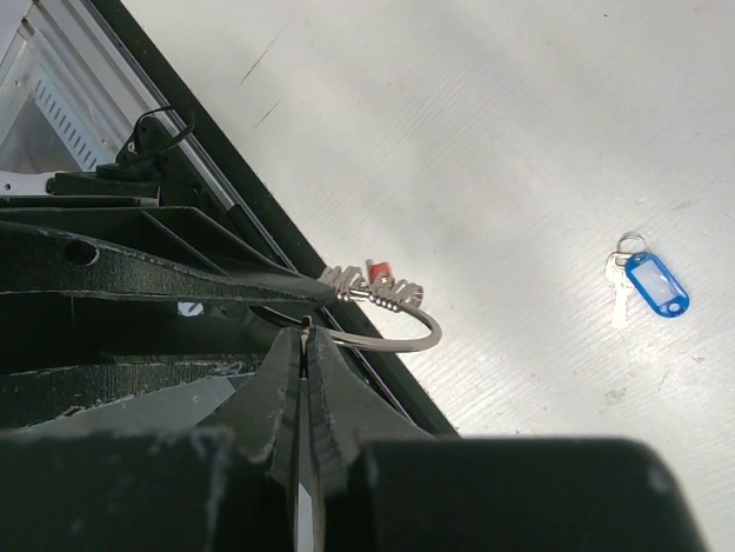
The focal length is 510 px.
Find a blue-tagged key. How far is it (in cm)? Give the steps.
Position in the image: (655, 284)
Edge pixels: (632, 255), (680, 313)
Apparent size = sqrt((680 - 632)^2 + (313 - 255)^2) = 75 px
Actual size: about 4.9 cm
Distance = focal length * actual size / apparent size = 510 * 4.9 / 75 = 33.3 cm
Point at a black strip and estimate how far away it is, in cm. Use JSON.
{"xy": [423, 411], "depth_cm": 43.7}
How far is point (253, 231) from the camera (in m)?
0.480
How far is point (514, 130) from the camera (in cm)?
36.6
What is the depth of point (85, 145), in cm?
55.6
